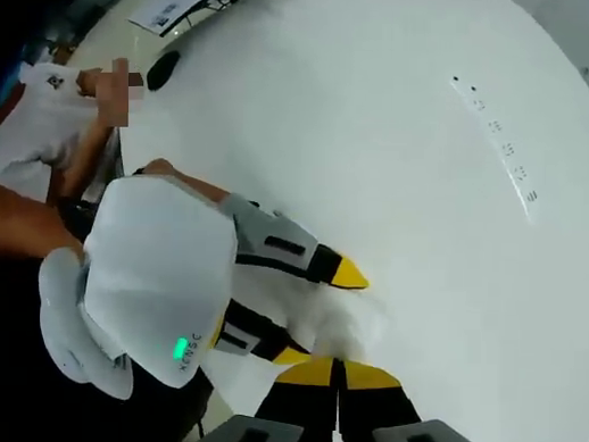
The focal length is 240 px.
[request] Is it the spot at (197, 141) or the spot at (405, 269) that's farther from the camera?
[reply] Farther: the spot at (197, 141)
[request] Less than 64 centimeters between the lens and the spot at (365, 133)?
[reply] yes
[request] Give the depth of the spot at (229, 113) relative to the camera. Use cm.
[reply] Close to 35 centimeters.
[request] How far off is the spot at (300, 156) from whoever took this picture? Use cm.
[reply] That's 32 centimeters.
